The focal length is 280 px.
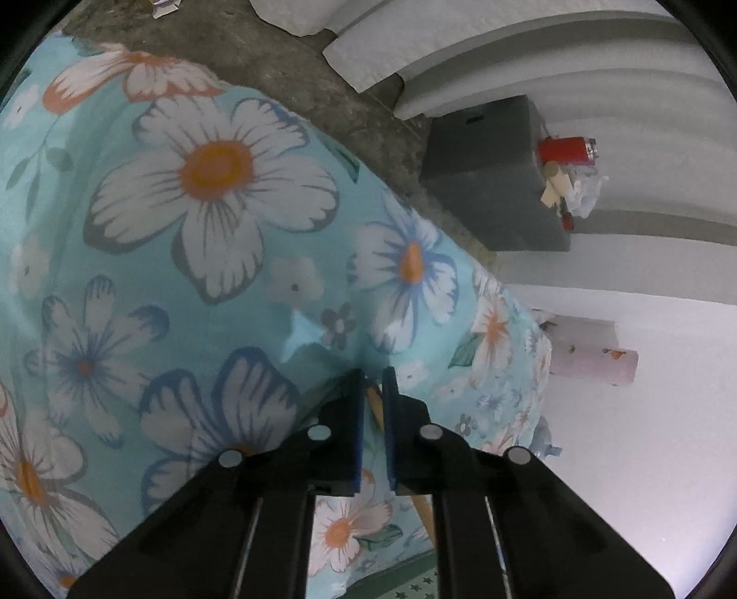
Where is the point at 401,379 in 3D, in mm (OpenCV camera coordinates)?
(14, 28, 113)

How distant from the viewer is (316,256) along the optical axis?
8.2 cm

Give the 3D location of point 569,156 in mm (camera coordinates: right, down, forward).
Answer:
(572, -435, 562)

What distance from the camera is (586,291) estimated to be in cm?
96.6

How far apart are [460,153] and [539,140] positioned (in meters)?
0.26

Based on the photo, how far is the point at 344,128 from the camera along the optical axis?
26.10 inches

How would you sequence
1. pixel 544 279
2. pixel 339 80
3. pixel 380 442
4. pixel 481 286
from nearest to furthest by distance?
1. pixel 380 442
2. pixel 481 286
3. pixel 339 80
4. pixel 544 279

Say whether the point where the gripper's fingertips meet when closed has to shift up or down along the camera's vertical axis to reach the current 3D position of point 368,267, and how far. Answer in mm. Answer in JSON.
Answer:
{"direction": "up", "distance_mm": 49}

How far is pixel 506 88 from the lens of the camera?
56.9 cm

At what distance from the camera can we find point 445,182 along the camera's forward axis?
0.81 metres

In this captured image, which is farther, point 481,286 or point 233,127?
point 481,286

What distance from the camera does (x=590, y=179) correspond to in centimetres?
74.0

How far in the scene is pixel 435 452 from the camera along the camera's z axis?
0.231 ft

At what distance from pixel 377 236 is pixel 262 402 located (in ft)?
0.21

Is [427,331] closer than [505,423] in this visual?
Yes

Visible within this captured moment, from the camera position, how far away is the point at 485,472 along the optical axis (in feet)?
0.21

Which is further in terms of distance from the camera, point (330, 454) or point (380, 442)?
point (380, 442)

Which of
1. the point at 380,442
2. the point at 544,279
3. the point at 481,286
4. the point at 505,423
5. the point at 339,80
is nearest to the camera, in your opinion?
the point at 380,442

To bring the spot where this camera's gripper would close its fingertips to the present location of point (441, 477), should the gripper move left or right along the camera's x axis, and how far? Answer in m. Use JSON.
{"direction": "right", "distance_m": 0.019}

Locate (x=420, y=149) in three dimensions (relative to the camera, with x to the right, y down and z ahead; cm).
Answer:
(18.2, -55.6, 85.6)

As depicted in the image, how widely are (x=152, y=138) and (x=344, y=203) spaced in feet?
0.21

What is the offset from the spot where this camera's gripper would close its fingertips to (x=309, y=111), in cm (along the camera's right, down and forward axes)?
(-15.0, -54.8, 45.8)

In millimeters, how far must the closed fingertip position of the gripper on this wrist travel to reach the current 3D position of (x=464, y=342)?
56

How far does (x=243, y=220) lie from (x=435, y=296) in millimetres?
83

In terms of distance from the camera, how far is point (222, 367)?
6.7 centimetres

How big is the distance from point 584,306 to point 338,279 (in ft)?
4.99

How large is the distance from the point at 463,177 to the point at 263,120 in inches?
32.45
